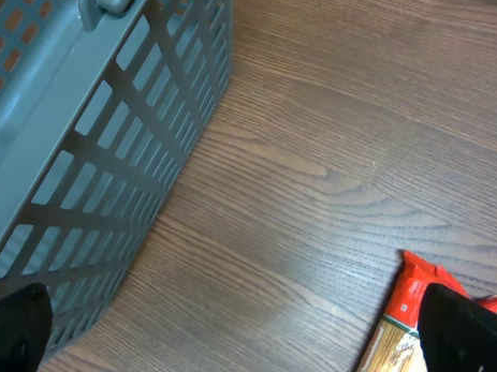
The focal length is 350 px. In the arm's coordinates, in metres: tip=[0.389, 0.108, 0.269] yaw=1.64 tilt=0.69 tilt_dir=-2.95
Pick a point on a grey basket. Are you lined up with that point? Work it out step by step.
Grey basket: pixel (53, 89)
Spot straight below the gripper: (254, 272)
Error right in the image ≈ -0.073 m
Error up in the image ≈ 0.076 m
Image right, in the arm's axes = (cos(yaw), sin(yaw)) = (cos(1.64), sin(1.64)) = (-0.069, 0.998)
Image up, in the arm's axes = (-sin(yaw), cos(yaw)) = (-0.998, -0.069)
Move = error right · image right + error up · image up = -0.073 · (-0.069, 0.998) + 0.076 · (-0.998, -0.069) = (-0.071, -0.078) m
Target = tip + move = (0.389, 0.108) + (-0.071, -0.078) = (0.318, 0.030) m
Distance to move = √((-0.071)² + (-0.078)²) = 0.105 m
Lined up (within 0.02 m)? 0.105 ≥ 0.02, so no
